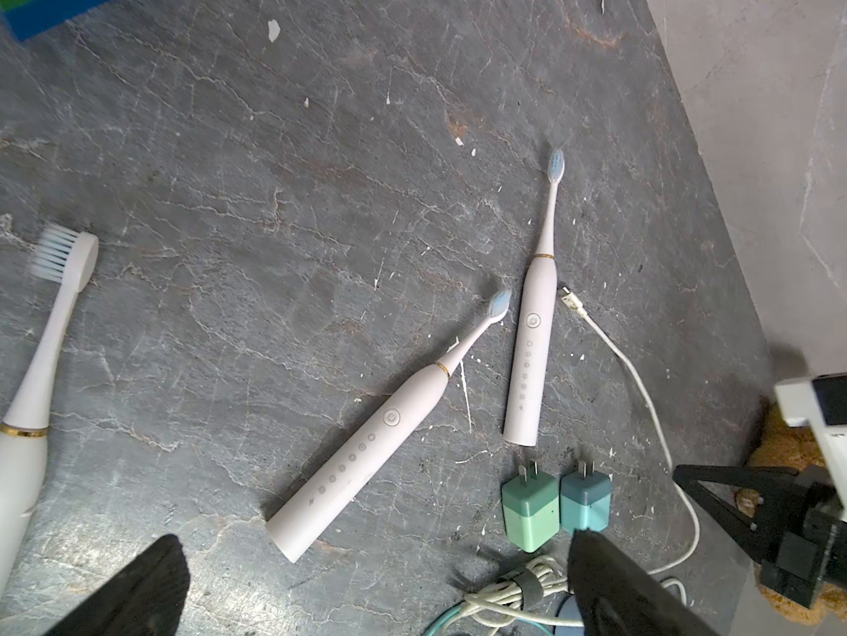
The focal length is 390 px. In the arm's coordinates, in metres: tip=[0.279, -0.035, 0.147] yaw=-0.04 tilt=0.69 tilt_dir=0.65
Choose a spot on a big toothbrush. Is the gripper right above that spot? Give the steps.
Big toothbrush: at (541, 283)
Where the gripper would land: (244, 427)
Error right in the picture ~ 0.218 m
Error up in the picture ~ 0.079 m
Picture right, in the arm's axes = (cos(yaw), sin(yaw)) = (cos(-0.04), sin(-0.04)) = (0.999, -0.040)
Picture up, in the arm's axes = (-sin(yaw), cos(yaw)) = (0.040, 0.999)
Move = error right * picture right + error up * picture up = 0.218 * (0.999, -0.040) + 0.079 * (0.040, 0.999) = (0.221, 0.070) m
Goal = tip + move = (0.279, -0.035) + (0.221, 0.070) = (0.500, 0.035) m
Distance to move = sqrt(0.221**2 + 0.070**2) = 0.232 m
Lined up (within 0.02 m)? 0.232 >= 0.02, so no
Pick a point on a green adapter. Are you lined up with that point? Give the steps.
Green adapter: at (529, 493)
Where the gripper would land: (244, 427)
Error right in the picture ~ 0.206 m
Error up in the picture ~ -0.073 m
Picture right, in the arm's axes = (cos(yaw), sin(yaw)) = (cos(-0.04), sin(-0.04)) = (0.999, -0.040)
Picture up, in the arm's axes = (-sin(yaw), cos(yaw)) = (0.040, 0.999)
Move = error right * picture right + error up * picture up = 0.206 * (0.999, -0.040) + (-0.073) * (0.040, 0.999) = (0.203, -0.081) m
Goal = tip + move = (0.279, -0.035) + (0.203, -0.081) = (0.482, -0.116) m
Distance to move = sqrt(0.203**2 + (-0.081)**2) = 0.219 m
Lined up (within 0.02 m)? 0.219 >= 0.02, so no
